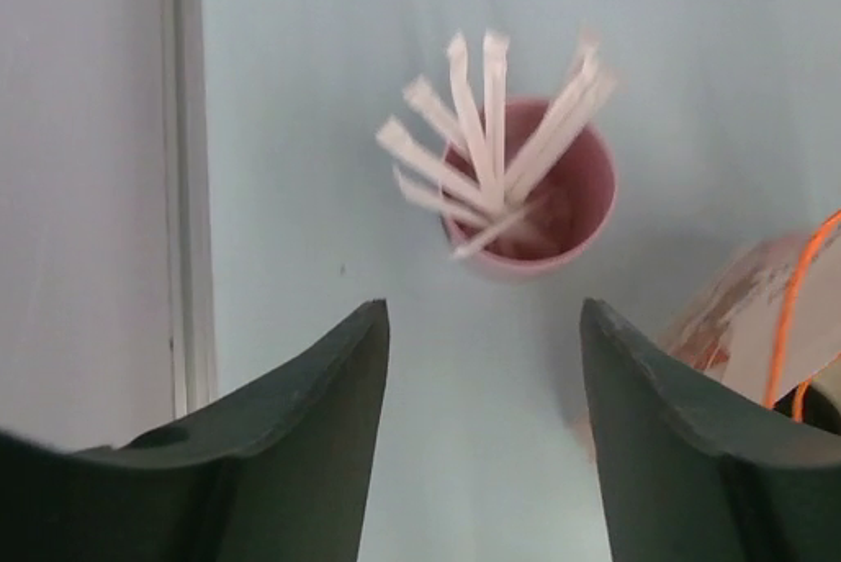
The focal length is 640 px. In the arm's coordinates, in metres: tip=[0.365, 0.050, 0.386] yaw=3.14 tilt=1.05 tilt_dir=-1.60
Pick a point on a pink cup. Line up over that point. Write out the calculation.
Pink cup: pixel (580, 184)
Going straight down, the gripper lands at: (472, 327)
Offset right in the picture ≈ 0.077 m
Offset up in the picture ≈ 0.099 m
Picture right, in the arm's axes = (cos(yaw), sin(yaw)) = (cos(3.14), sin(3.14)) = (-1.000, 0.002)
Picture up, in the arm's axes = (-sin(yaw), cos(yaw)) = (-0.002, -1.000)
Move = offset right × picture right + offset up × picture up = 0.077 × (-1.000, 0.002) + 0.099 × (-0.002, -1.000) = (-0.077, -0.099) m
Goal = tip + move = (0.365, 0.050) + (-0.077, -0.099) = (0.288, -0.049) m
Length of the move = √((-0.077)² + (-0.099)²) = 0.125 m
Already lined up (within 0.02 m)? 0.125 ≥ 0.02, so no
